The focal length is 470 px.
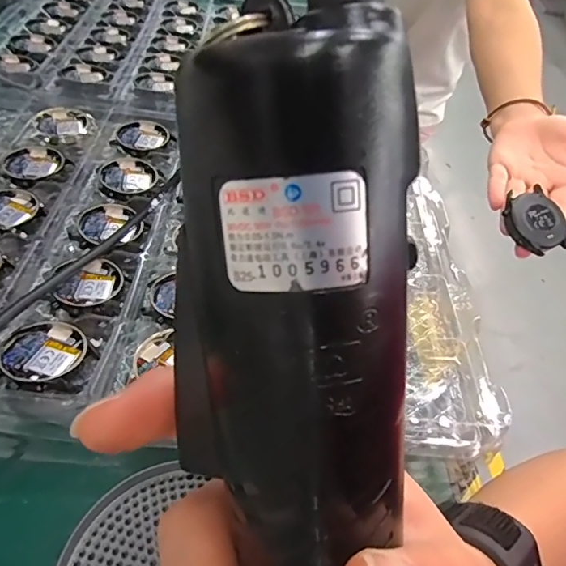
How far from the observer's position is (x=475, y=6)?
1.950 feet

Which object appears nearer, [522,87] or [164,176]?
[164,176]

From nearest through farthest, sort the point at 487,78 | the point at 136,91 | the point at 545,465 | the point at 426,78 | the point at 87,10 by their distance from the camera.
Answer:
1. the point at 545,465
2. the point at 136,91
3. the point at 487,78
4. the point at 87,10
5. the point at 426,78

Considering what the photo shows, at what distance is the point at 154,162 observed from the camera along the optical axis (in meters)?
0.402

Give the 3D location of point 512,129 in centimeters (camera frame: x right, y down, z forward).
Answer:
(20.6, -13.8, 42.7)

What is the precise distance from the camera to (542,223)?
0.342 metres

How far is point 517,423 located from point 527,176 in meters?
1.021

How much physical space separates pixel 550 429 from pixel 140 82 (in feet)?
4.018

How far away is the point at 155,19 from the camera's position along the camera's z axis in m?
0.598

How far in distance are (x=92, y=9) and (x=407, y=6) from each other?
0.502m

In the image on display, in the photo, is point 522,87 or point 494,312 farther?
point 494,312

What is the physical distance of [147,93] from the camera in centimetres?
47.1

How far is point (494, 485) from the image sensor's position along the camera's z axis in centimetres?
27.2

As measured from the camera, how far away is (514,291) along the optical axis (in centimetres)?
143.1

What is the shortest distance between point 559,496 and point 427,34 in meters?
0.785

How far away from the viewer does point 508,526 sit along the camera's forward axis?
179mm

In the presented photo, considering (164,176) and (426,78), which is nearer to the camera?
(164,176)

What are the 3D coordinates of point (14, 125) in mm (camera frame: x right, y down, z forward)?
(-234, -136, 416)

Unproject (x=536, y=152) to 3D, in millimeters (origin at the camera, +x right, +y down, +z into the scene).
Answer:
(219, -112, 408)

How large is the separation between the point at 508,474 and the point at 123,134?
39.5 cm

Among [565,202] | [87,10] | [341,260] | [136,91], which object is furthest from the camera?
[87,10]

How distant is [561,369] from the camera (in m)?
1.294

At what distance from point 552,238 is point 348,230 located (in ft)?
1.086
